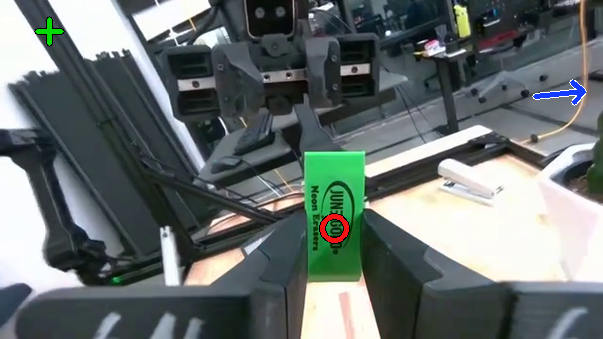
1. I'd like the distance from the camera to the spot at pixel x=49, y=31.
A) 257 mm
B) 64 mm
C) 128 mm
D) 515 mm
D)
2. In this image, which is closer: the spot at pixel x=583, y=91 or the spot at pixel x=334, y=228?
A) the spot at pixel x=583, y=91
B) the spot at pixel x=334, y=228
B)
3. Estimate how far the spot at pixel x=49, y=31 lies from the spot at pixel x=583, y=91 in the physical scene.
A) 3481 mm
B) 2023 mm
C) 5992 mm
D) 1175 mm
A)
